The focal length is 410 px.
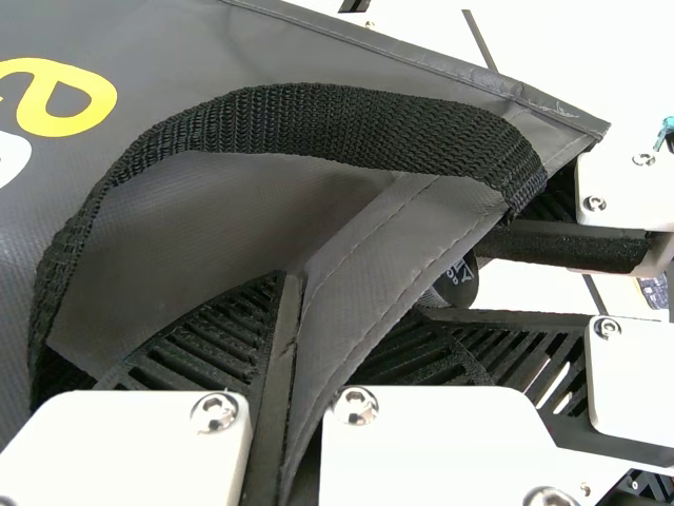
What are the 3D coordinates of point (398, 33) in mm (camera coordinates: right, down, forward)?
(73, -254, 486)

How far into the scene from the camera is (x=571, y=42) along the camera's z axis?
24.91 inches

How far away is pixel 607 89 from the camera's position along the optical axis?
2.104 feet

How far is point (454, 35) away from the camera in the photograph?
0.524 m

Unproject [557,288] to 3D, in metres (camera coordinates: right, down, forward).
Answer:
(0.262, 0.049, 0.484)

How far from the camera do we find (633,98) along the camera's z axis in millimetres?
668

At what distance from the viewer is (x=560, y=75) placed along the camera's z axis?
600 mm

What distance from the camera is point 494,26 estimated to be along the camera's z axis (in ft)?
1.846

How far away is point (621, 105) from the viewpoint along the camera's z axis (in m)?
0.648

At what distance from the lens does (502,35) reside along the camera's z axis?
56.6cm

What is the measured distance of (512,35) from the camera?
0.575m

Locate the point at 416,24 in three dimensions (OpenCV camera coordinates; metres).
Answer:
(0.097, -0.272, 0.500)
